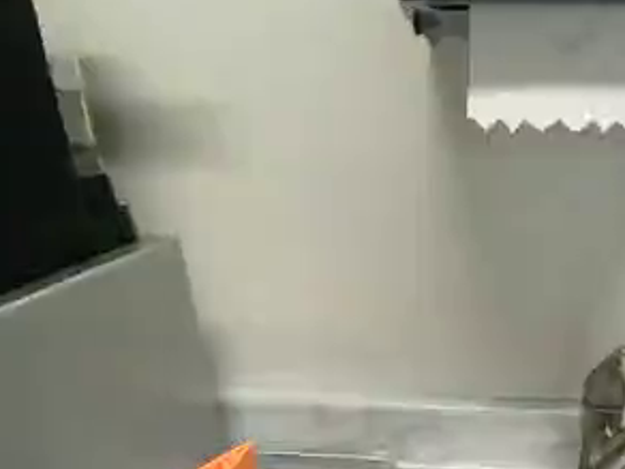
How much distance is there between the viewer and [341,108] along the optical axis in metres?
0.609

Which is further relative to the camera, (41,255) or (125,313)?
(125,313)

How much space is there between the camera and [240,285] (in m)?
0.706

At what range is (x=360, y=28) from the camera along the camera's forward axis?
0.583 m

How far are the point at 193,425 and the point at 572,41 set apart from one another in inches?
22.33

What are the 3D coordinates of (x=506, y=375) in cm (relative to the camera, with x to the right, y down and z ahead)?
(24.3, 17.8, 60.7)

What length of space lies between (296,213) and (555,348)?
35.9cm

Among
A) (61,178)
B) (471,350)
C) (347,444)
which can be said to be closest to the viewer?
(61,178)

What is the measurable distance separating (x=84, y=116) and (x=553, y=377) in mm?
588

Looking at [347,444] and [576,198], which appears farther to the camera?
[347,444]

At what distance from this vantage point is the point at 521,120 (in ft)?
1.200

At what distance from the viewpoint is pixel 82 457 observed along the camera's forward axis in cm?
48.4

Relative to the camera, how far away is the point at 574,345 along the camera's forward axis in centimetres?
56.9

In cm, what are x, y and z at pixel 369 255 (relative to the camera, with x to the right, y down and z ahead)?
(6.8, 2.6, 63.6)

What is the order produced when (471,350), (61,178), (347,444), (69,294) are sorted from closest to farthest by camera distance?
1. (69,294)
2. (61,178)
3. (471,350)
4. (347,444)

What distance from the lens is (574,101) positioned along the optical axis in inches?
13.83

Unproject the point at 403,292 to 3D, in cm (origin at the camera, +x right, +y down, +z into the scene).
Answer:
(11.0, 7.0, 63.2)

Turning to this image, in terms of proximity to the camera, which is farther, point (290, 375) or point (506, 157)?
point (290, 375)

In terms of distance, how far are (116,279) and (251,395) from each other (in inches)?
10.41

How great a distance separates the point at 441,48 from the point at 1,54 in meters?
0.370

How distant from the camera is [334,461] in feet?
2.151

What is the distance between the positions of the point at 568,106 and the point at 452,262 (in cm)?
27.8

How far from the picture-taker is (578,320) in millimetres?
561
